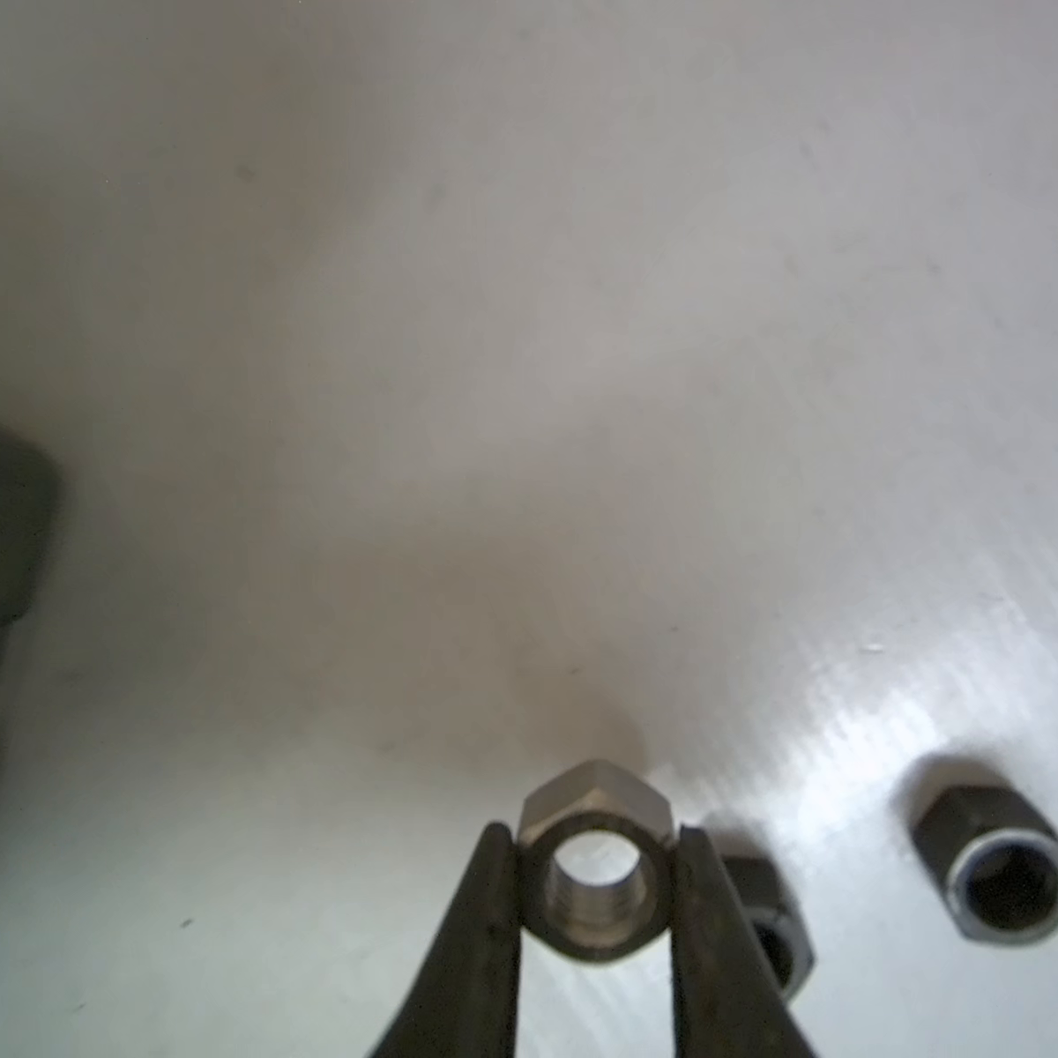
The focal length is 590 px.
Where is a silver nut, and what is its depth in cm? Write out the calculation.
Position in the image: (585, 920)
Opposite edges: (520, 860), (669, 860)
Span in the image = 669 − 520 = 149 px
True span ≈ 2.2 cm
Depth = focal length × true span ÷ span in the image = 590 × 2.2 ÷ 149 = 8.7 cm
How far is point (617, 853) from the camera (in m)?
0.111
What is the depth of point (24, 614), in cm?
10.8
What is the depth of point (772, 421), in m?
0.095
